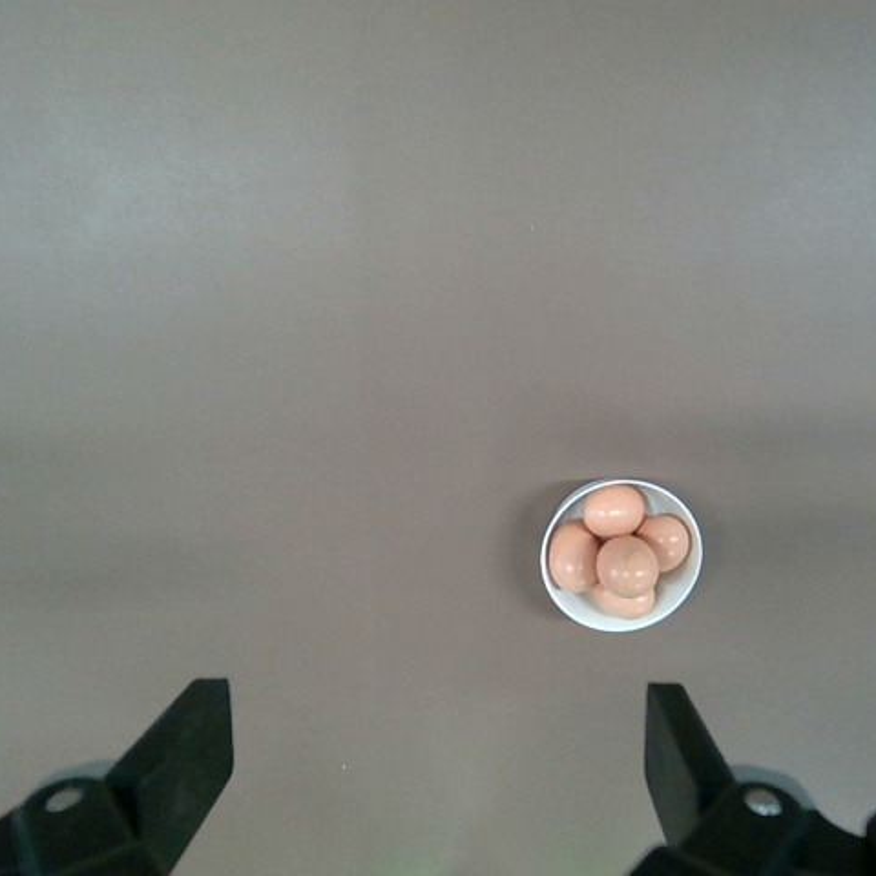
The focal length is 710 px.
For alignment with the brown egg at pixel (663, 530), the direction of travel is right.
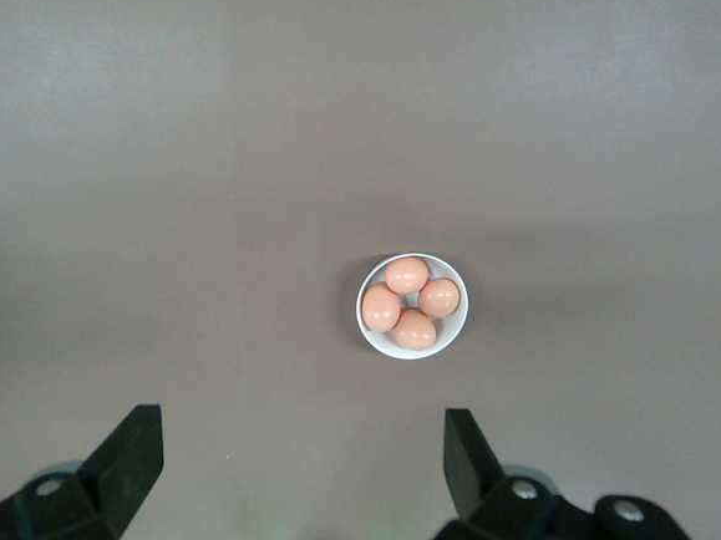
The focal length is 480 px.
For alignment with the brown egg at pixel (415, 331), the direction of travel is right.
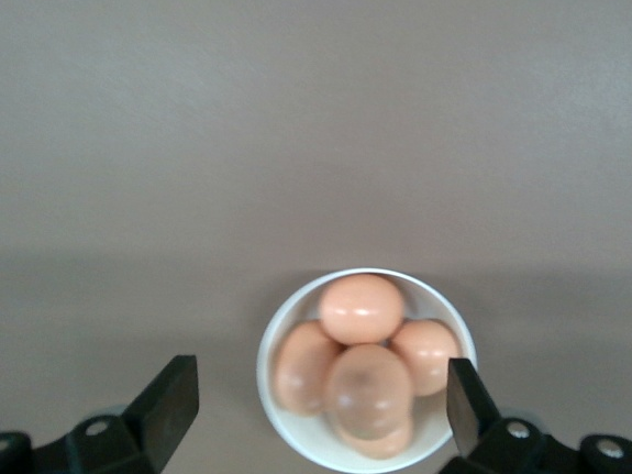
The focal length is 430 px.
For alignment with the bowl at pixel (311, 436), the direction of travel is left.
